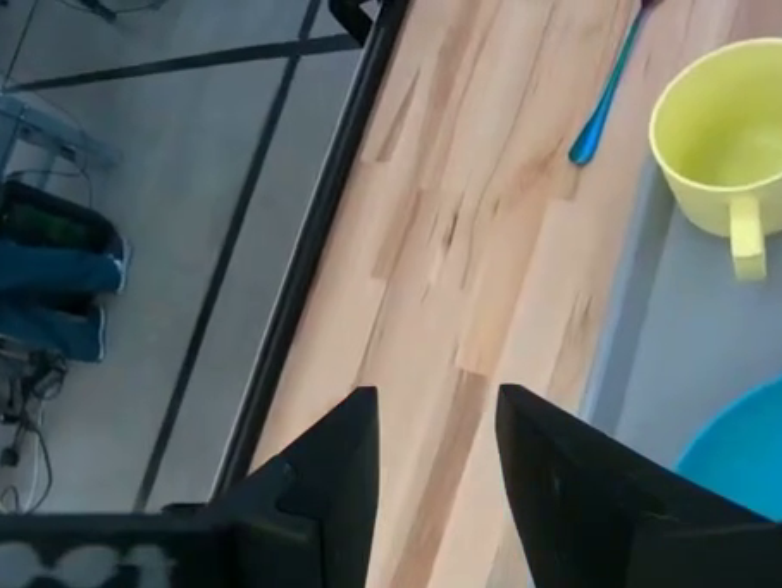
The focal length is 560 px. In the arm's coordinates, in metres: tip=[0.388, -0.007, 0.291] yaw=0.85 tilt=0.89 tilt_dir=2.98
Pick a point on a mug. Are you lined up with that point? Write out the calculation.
Mug: pixel (746, 123)
Where the gripper would land if lowered vertically: (675, 491)
Error right in the picture: about 0.083 m
Error up in the picture: about 0.219 m
Picture right, in the arm's axes = (cos(yaw), sin(yaw)) = (cos(0.85), sin(0.85)) = (0.660, 0.751)
Picture up, in the arm's axes = (-sin(yaw), cos(yaw)) = (-0.751, 0.660)
Move = error right * picture right + error up * picture up = 0.083 * (0.660, 0.751) + 0.219 * (-0.751, 0.660) = (-0.110, 0.207) m
Goal = tip + move = (0.388, -0.007) + (-0.110, 0.207) = (0.278, 0.200) m
Length of the move = sqrt((-0.110)^2 + 0.207^2) = 0.234 m
Lined up (within 0.02 m)? 0.234 >= 0.02, so no
